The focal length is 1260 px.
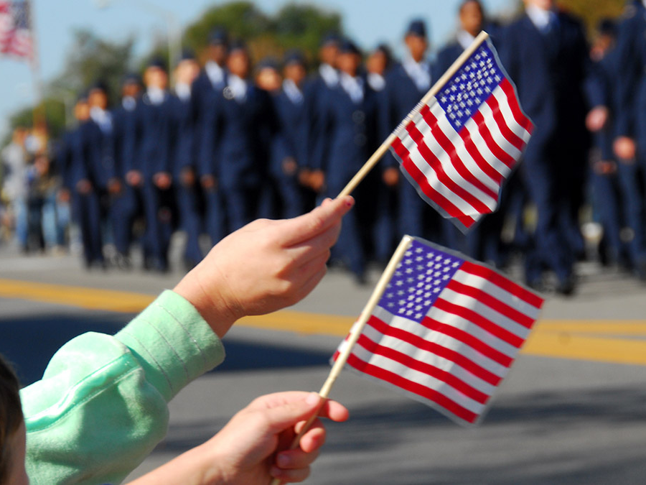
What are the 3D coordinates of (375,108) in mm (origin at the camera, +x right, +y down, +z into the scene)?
(493, -1271, 11914)

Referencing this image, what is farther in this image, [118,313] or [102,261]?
[102,261]

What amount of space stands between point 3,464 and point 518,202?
11720 mm

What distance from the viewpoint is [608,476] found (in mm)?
3978

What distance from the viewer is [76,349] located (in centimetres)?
183

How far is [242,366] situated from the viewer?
21.5ft

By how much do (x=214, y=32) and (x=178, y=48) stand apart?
192 feet

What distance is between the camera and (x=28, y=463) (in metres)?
1.76

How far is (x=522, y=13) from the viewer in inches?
367

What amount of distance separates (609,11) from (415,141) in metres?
31.1

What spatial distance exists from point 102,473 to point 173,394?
0.53ft

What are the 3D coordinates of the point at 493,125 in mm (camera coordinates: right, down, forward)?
(326, -224, 2404)

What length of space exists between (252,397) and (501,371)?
3458mm

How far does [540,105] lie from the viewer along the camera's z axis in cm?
933

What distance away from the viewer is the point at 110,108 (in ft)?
52.4

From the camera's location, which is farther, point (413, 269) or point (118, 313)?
point (118, 313)

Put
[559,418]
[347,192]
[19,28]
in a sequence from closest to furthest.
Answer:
[347,192] → [559,418] → [19,28]

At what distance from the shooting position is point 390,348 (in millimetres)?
2121

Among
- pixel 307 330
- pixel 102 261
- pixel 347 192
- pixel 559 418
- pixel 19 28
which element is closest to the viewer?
pixel 347 192

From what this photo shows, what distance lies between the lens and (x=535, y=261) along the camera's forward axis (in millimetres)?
9500

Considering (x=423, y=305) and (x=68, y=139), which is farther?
(x=68, y=139)

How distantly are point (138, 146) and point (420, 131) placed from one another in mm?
12874

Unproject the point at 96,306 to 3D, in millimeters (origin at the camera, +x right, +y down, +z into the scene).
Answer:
(-1790, 505, 9992)
